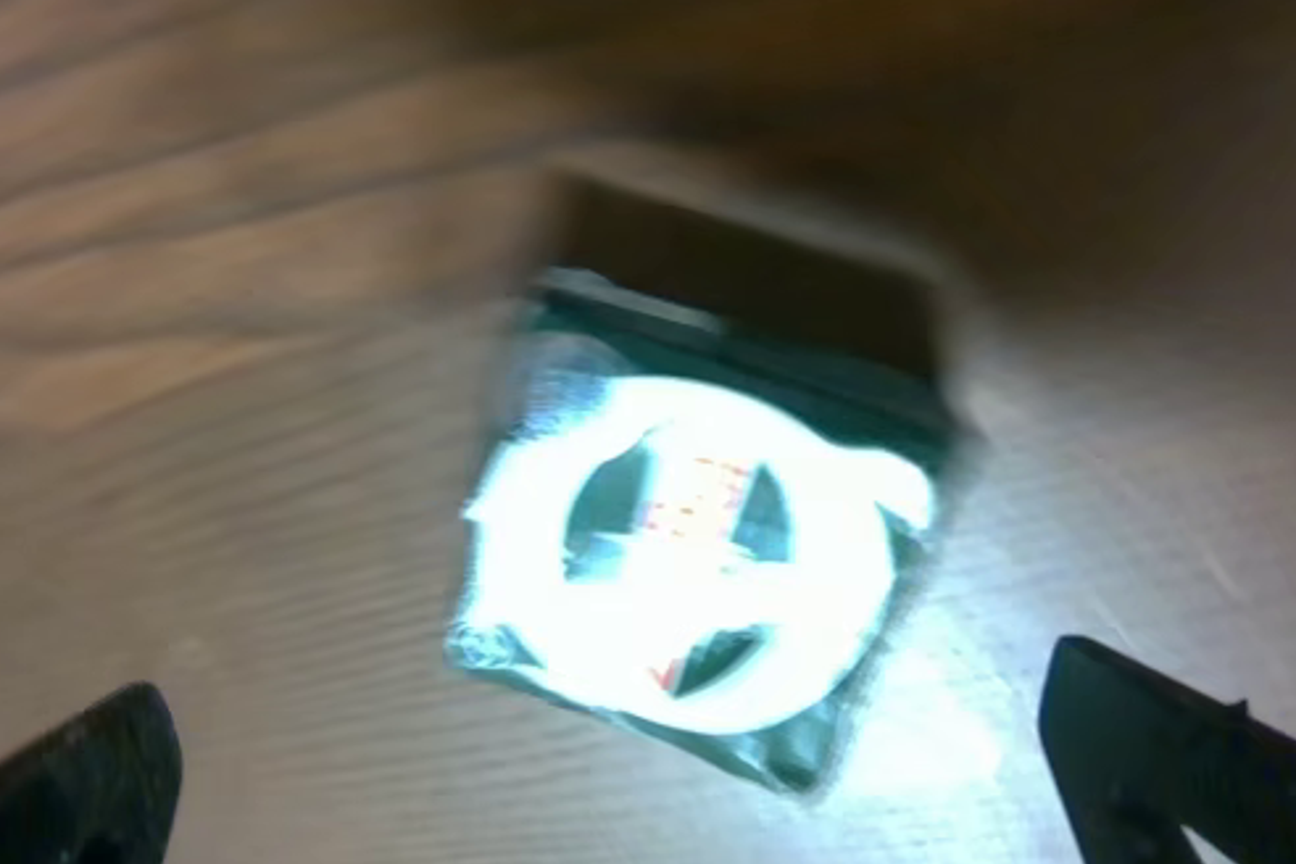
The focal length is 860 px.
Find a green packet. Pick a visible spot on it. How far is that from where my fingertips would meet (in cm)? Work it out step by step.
Where the fingertips would meet: at (580, 736), depth ~ 9.5 cm
Green packet: at (699, 514), depth ~ 12.0 cm
Forward = object depth - fingertip depth = 12.0 - 9.5 = 2.5 cm
Right of the fingertips ~ 1.6 cm
Down from the fingertips ~ -2.2 cm
Total distance = sqrt(forward**2 + right**2 + down**2) = sqrt(2.5**2 + 1.6**2 + (-2.2)**2) = 3.7 cm
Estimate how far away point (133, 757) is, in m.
0.084
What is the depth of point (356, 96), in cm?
13.6
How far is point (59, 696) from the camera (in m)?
0.200
